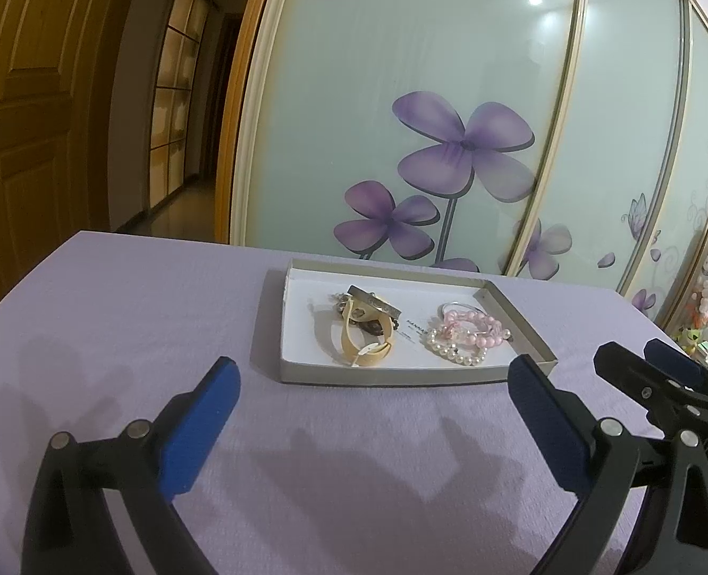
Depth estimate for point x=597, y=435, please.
Approx. 60 millimeters
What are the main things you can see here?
Table, shallow box, watches, beaded bracelets, gripper fingers, flowered panels, wooden door
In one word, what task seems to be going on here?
Sorting
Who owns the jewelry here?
Can't tell from the photo
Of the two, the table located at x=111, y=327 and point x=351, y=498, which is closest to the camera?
Point x=351, y=498
